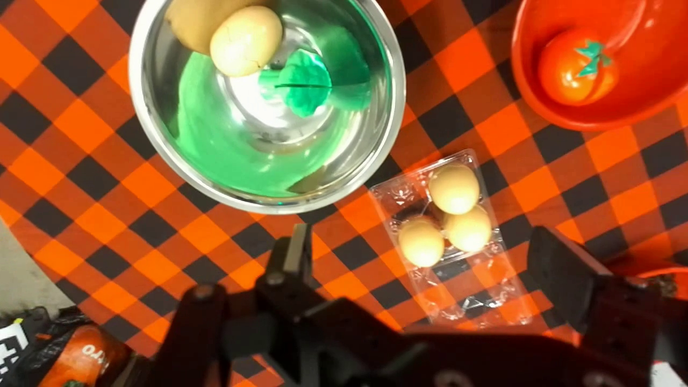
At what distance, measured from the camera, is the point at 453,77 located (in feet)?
1.16

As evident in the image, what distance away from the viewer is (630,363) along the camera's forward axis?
0.08m

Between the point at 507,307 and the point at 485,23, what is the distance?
347 millimetres

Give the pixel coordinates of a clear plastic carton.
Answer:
(479, 301)

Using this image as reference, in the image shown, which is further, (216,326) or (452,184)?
(452,184)

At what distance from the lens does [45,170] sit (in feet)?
1.32

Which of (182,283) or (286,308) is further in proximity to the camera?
(182,283)

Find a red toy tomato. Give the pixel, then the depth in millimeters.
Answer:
[573, 67], 304 millimeters

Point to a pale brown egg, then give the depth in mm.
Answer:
(248, 40), 302 mm

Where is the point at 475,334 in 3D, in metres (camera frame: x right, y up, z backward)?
(0.032, -0.035, -0.097)

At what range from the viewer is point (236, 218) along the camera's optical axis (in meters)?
0.43

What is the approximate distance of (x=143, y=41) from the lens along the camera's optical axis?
0.896ft

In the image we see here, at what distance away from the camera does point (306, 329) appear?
0.10 meters

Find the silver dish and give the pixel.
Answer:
(257, 203)

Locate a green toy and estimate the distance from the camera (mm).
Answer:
(305, 83), 314 mm

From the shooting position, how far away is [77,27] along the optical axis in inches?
13.20

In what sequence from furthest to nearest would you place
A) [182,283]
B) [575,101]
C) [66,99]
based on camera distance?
[182,283]
[66,99]
[575,101]

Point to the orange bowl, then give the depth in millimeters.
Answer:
(658, 70), 327 millimeters

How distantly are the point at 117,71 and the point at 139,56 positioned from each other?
0.10 m

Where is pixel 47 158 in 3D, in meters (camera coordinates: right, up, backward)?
(-0.298, 0.035, -0.397)

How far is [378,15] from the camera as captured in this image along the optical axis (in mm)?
261

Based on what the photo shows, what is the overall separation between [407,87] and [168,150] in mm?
211

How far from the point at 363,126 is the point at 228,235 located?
0.22m
